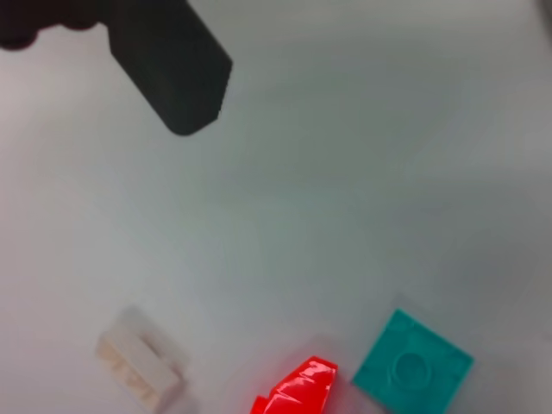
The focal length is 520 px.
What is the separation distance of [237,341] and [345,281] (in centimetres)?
4.7

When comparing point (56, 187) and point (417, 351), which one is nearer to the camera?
point (417, 351)

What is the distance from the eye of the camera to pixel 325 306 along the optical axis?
199 millimetres

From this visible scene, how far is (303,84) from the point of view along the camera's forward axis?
0.23 meters

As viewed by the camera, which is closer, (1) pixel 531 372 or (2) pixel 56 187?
(1) pixel 531 372

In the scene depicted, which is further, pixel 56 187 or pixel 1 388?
pixel 56 187

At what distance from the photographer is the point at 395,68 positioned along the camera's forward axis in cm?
23.5

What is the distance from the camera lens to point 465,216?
21.0cm

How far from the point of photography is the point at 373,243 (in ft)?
0.68

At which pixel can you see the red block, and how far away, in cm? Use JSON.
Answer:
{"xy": [297, 391], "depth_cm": 17.6}

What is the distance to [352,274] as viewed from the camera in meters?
0.20

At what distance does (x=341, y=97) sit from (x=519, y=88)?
0.08 m

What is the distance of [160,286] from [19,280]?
0.06 metres

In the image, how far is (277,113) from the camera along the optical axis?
22.8 cm

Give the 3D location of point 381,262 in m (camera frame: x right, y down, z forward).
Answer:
(0.039, 0.021, 0.204)

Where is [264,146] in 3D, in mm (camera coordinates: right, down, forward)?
(-7, -27, 223)

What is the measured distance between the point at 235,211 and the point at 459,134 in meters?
0.10

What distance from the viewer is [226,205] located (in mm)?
214

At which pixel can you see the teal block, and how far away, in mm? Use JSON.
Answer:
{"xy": [413, 370], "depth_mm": 186}
